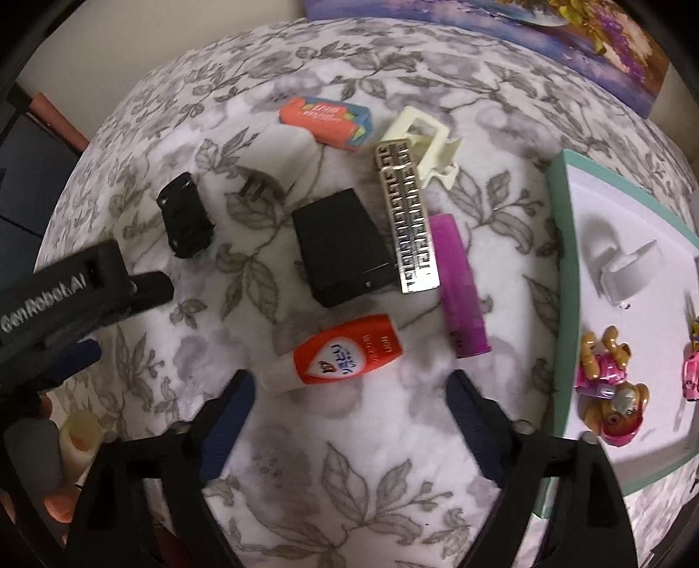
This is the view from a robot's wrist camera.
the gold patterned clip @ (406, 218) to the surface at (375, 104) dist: 5.2 inches
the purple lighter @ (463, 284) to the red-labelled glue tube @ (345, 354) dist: 2.8 inches
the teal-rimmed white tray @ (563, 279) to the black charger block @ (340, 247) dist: 5.2 inches
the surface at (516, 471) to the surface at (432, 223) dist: 5.0 inches
